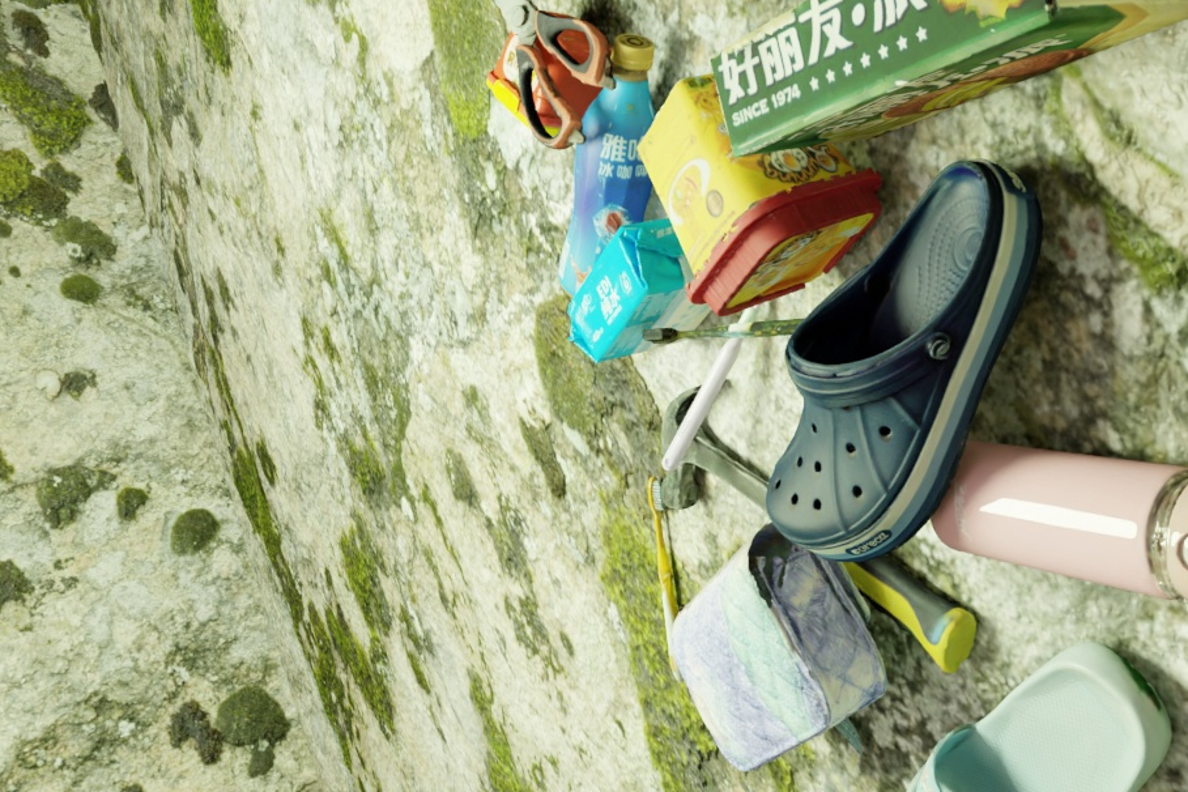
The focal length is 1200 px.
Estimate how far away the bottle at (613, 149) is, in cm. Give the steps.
Endpoints: (615, 38), (580, 286)
Real size ~ 19.4 cm
Size in pixels = sqrt((615 - 580)**2 + (286 - 38)**2) = 250 px
Distance = focal length * real size / size in pixels = 1200 * 19.4 / 250 = 93.1 cm
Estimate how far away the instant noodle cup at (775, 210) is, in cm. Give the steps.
Endpoints: (642, 139), (844, 255)
Real size ~ 14.6 cm
Size in pixels = sqrt((844 - 642)**2 + (255 - 139)**2) = 233 px
Distance = focal length * real size / size in pixels = 1200 * 14.6 / 233 = 75.2 cm
